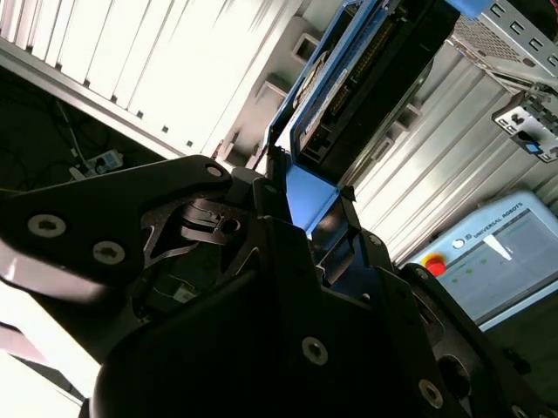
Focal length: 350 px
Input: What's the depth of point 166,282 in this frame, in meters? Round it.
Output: It's 1.68 m away.
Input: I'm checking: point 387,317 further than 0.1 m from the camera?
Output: no
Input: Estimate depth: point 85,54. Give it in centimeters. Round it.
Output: 45 cm, roughly.
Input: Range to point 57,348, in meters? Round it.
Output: That's 0.06 m.
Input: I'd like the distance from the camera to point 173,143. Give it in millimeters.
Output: The camera is 508 mm from point 173,143.
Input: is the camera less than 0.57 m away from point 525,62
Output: yes
